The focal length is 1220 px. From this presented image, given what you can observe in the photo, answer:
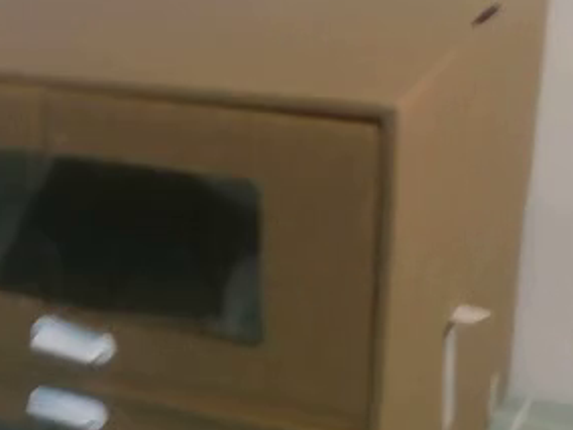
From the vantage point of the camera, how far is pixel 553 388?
85.4cm

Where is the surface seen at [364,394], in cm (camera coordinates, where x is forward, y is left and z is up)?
(49.3, -3.1, -7.2)

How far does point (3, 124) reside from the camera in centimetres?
51.3

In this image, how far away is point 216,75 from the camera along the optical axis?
0.495 metres

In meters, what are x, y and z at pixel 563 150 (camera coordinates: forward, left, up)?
(0.800, -0.172, 0.039)

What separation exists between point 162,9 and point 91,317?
19.3 centimetres

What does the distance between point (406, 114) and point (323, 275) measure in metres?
0.070

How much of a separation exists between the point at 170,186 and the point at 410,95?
10.1 cm

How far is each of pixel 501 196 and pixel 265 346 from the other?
0.813 ft

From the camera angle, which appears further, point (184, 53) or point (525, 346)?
point (525, 346)

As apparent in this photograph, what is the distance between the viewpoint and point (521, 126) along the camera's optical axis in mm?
731

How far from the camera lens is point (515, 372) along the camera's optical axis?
2.818 ft

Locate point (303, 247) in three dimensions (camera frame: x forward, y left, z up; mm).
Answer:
(481, -7, -13)

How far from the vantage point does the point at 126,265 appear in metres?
0.515

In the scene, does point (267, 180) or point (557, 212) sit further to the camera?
point (557, 212)

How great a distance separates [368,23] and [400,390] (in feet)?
0.612

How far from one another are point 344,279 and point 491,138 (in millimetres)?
190

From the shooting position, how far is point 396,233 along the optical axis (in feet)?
1.552

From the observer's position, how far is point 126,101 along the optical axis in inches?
19.30

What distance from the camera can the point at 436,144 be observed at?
51.9 cm

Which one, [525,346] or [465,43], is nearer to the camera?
[465,43]
